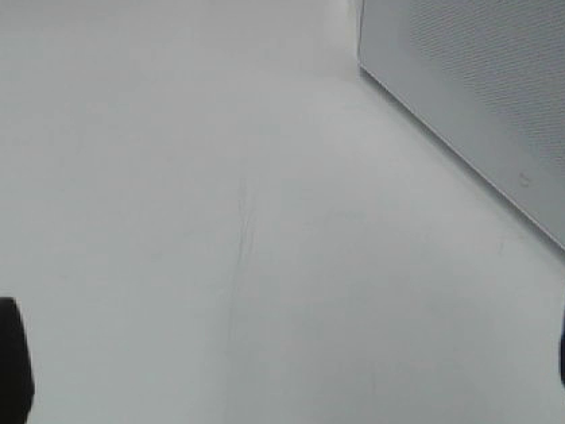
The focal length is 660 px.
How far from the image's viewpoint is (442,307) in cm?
40.3

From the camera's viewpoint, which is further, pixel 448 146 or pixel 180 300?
pixel 448 146

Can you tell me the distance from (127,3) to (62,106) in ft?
0.470

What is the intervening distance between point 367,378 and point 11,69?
0.393 metres

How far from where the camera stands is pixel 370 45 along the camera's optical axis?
51.3 centimetres

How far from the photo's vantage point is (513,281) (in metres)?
0.413

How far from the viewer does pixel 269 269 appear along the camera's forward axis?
1.396 feet

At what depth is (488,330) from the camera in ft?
1.291

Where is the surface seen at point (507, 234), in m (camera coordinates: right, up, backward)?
(0.148, -0.014, -0.435)

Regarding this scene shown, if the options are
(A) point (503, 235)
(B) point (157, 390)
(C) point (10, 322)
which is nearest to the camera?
(C) point (10, 322)

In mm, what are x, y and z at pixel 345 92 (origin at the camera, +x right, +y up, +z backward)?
(51, 96, -527)

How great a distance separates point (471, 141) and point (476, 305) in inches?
4.63

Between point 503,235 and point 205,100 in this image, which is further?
point 205,100

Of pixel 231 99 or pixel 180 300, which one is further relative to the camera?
pixel 231 99

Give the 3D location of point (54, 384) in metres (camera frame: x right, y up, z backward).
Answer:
(-0.127, -0.095, -0.383)

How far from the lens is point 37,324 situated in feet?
1.338

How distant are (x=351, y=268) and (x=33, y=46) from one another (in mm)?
353

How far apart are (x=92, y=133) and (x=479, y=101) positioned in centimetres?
28.6

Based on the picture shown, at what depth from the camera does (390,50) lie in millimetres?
492

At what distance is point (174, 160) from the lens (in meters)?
0.488

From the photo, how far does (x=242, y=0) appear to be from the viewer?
2.010ft

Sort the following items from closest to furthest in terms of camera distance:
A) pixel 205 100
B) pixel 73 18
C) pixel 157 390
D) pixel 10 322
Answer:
1. pixel 10 322
2. pixel 157 390
3. pixel 205 100
4. pixel 73 18

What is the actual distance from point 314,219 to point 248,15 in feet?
0.794
